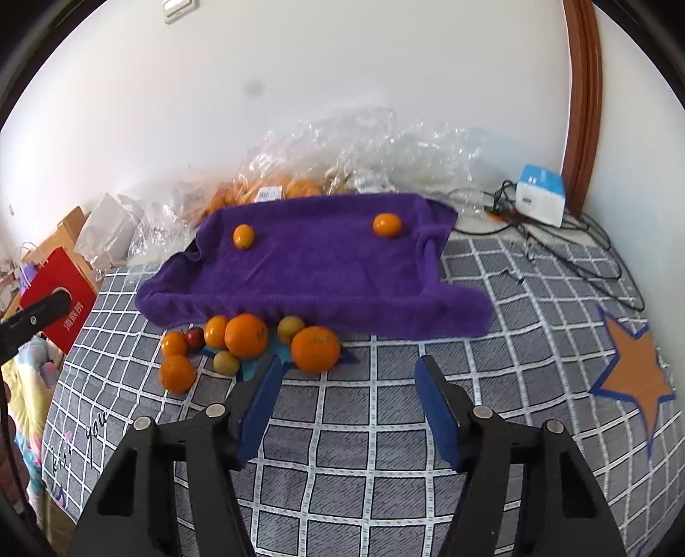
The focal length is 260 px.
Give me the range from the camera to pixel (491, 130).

39.2 cm.

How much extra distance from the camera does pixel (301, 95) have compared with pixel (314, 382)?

17.5 cm.

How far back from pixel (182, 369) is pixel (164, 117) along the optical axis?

19.2 cm.

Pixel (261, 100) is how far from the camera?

39.6 cm.

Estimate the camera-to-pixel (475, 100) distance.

35.7 cm.

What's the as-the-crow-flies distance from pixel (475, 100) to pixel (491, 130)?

6.9 cm.

